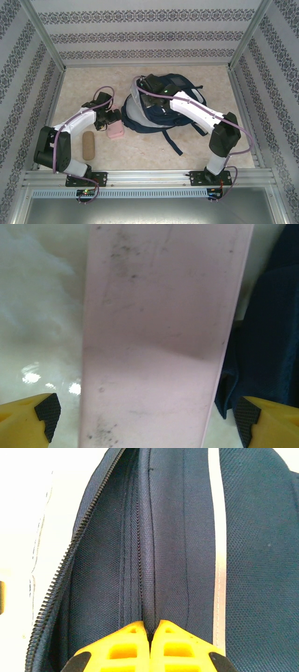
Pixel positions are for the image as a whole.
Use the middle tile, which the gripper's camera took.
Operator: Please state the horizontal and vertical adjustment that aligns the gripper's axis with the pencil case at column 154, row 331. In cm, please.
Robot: 0.3cm right / 3.1cm up
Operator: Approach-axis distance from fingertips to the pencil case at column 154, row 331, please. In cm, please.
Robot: around 2.2cm
